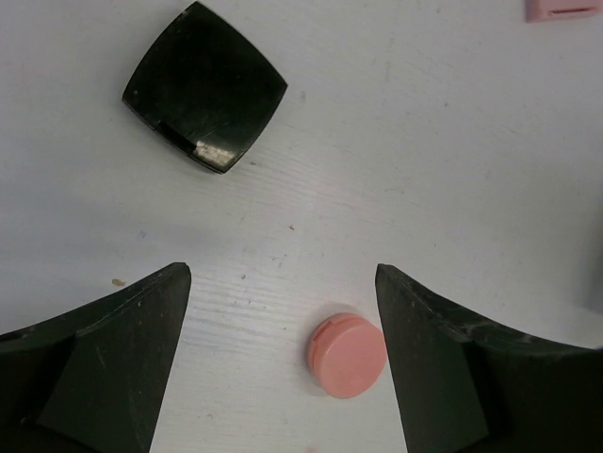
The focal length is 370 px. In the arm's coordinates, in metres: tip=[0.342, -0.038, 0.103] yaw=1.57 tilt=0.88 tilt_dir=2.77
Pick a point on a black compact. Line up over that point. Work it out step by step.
Black compact: at (202, 87)
Going straight down, the gripper lands at: (232, 247)
Offset right in the picture ≈ -0.021 m
Offset up in the picture ≈ 0.086 m
Picture right, in the arm's axes = (cos(yaw), sin(yaw)) = (cos(1.57), sin(1.57)) = (0.001, 1.000)
Picture up, in the arm's axes = (-sin(yaw), cos(yaw)) = (-1.000, 0.001)
Move = offset right * picture right + offset up * picture up = -0.021 * (0.001, 1.000) + 0.086 * (-1.000, 0.001) = (-0.086, -0.021) m
Goal = tip + move = (0.342, -0.038) + (-0.086, -0.021) = (0.256, -0.059) m
Distance to move = sqrt((-0.086)^2 + (-0.021)^2) = 0.089 m
Lined up before moving (within 0.02 m)? 0.089 >= 0.02, so no
